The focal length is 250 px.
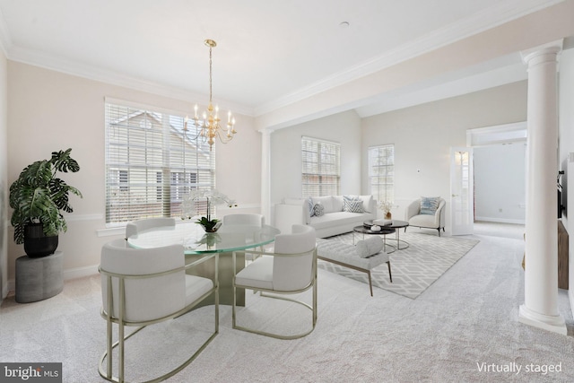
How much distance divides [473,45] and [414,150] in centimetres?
503

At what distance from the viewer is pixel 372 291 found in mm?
2939

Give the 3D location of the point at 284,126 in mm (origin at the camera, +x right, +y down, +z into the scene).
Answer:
(-44, -1295, 5039)

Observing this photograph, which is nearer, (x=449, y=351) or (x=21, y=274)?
(x=449, y=351)

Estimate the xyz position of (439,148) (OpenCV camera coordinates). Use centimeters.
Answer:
(406, -114, 677)

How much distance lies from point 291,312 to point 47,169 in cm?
309

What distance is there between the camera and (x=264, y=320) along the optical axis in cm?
238

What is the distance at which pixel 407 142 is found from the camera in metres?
7.36

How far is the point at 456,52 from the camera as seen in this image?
2627 mm

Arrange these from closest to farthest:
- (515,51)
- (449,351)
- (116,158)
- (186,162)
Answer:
(449,351)
(515,51)
(116,158)
(186,162)

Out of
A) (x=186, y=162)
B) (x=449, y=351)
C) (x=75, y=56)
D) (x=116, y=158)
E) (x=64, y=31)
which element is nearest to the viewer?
(x=449, y=351)

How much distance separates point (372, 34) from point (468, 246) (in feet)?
14.8

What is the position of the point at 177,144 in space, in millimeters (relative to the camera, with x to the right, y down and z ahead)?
(-1902, -808, 4410)

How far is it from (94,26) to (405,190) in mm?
7405

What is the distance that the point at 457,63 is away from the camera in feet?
8.60

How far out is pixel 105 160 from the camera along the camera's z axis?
368cm

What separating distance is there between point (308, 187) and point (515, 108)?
5004 millimetres

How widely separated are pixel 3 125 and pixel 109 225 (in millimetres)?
1620

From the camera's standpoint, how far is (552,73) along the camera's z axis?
215cm

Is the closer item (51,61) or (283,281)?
(283,281)

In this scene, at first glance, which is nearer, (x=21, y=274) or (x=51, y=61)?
(x=21, y=274)

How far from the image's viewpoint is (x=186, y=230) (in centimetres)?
283

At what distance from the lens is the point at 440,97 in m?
6.72
